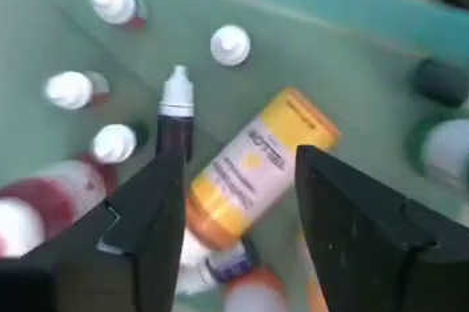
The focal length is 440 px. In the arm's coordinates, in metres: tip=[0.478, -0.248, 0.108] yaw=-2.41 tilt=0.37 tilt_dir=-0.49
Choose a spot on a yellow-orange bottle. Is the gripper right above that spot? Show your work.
Yellow-orange bottle: pixel (244, 179)
Spot straight below the gripper: (258, 134)
Offset right in the picture: about -0.006 m
Offset up in the picture: about -0.020 m
Picture right, in the arm's axes = (cos(yaw), sin(yaw)) = (cos(-2.41), sin(-2.41)) = (-0.744, -0.668)
Picture up, in the arm's axes = (-sin(yaw), cos(yaw)) = (0.668, -0.744)
Move = offset right * picture right + offset up * picture up = -0.006 * (-0.744, -0.668) + (-0.020) * (0.668, -0.744) = (-0.009, 0.019) m
New position = tip + move = (0.478, -0.248) + (-0.009, 0.019) = (0.469, -0.229) m
Length of the move = sqrt((-0.009)^2 + 0.019^2) = 0.021 m
Lined up (within 0.02 m)? 0.021 >= 0.02, so no
